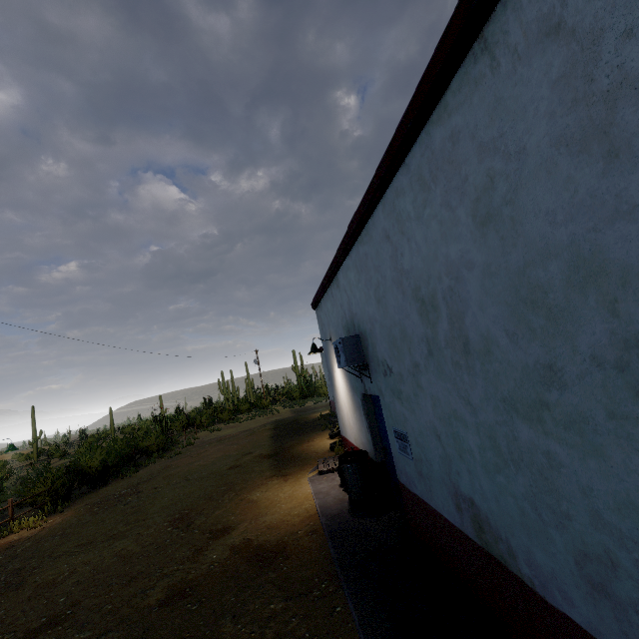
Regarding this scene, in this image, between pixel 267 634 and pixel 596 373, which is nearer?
pixel 596 373

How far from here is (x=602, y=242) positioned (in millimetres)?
1625

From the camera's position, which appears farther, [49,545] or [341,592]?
[49,545]

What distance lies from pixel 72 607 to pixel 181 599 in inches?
77.7

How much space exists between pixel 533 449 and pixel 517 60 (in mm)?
2555

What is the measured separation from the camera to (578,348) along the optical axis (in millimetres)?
1851

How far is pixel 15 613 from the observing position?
531 cm

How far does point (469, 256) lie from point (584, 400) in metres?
1.29

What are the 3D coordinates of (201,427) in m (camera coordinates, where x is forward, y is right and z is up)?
(30.77, -11.39, -10.43)

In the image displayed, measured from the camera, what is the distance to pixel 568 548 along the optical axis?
7.12 ft

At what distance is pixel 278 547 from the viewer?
18.5 ft

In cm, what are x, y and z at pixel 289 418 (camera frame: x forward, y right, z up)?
(2239, -213, -696)

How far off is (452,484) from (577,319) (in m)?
2.56

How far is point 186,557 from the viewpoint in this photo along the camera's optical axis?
591 centimetres

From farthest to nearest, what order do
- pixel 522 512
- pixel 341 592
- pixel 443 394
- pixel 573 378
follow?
pixel 341 592
pixel 443 394
pixel 522 512
pixel 573 378

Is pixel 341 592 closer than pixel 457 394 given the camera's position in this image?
No

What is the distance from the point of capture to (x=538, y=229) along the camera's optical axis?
1.97 meters

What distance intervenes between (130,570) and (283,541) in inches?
114

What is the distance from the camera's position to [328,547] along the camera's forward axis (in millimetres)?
5281

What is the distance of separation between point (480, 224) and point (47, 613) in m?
8.20

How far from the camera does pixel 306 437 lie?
47.8 feet

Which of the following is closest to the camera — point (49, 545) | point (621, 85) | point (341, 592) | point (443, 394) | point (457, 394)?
point (621, 85)

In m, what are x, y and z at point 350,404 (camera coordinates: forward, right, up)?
(7.89, 0.78, -2.11)
